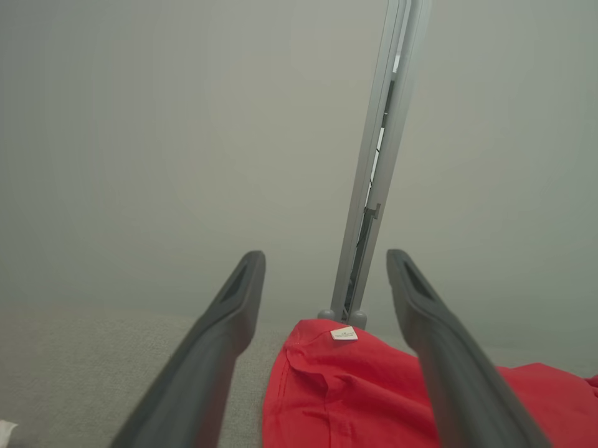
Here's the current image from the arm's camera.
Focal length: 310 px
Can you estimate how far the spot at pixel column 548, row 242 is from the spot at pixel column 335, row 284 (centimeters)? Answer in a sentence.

A string stretched from the spot at pixel column 335, row 284 to the spot at pixel column 548, row 242 would measure 49 cm.

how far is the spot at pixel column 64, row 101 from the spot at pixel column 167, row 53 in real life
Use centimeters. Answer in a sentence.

Between the spot at pixel column 167, row 53 and the spot at pixel column 64, row 101, the distance is 21 cm.

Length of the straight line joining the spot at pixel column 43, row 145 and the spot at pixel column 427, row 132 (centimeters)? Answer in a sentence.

The distance separating the spot at pixel column 43, row 145 and the spot at pixel column 427, row 132 is roughly 74 cm.

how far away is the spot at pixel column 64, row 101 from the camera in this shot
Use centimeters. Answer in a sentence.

The distance between the lens and the spot at pixel column 64, row 101 is 60 cm.

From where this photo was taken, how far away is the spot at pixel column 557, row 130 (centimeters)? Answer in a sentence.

The distance from the camera to the spot at pixel column 557, row 130 is 57 cm.

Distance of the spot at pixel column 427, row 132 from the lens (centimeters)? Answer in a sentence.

Measured from the camera, the spot at pixel column 427, row 132 is 59 cm away.

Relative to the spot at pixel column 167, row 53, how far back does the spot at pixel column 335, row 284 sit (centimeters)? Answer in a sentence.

Taking the spot at pixel column 167, row 53 as the reference, the spot at pixel column 335, row 284 is farther away by 11 cm.

